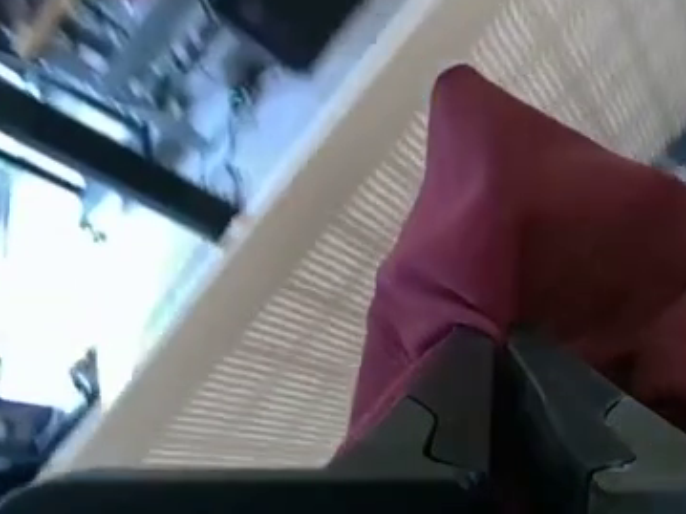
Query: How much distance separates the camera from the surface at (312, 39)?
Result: Roughly 253.4 centimeters.
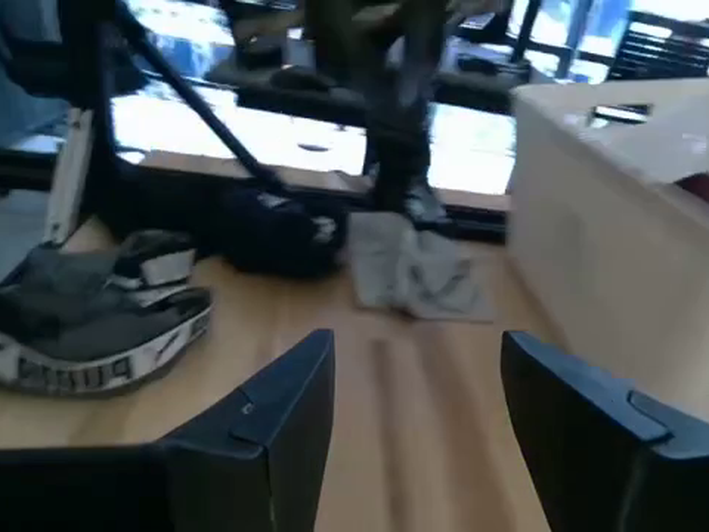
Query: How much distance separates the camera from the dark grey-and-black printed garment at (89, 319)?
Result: Roughly 34.4 centimeters.
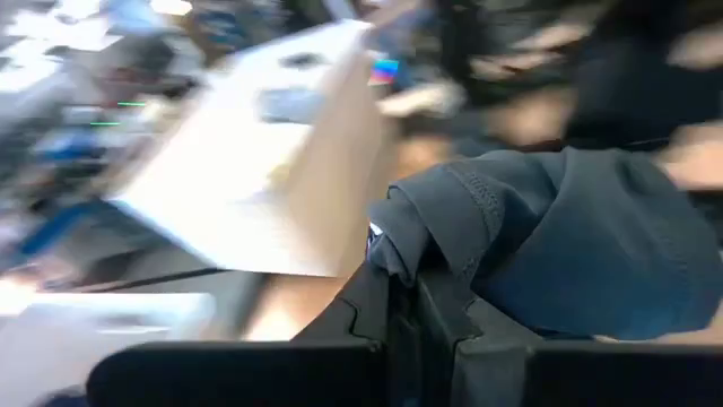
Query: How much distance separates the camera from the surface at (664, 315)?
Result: Roughly 11.6 centimeters.
